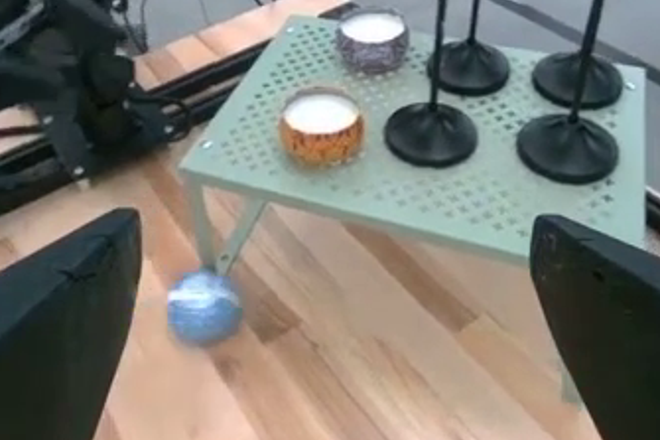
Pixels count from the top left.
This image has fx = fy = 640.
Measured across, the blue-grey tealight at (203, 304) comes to 0.06 m.
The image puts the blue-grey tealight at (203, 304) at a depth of 0.53 m.
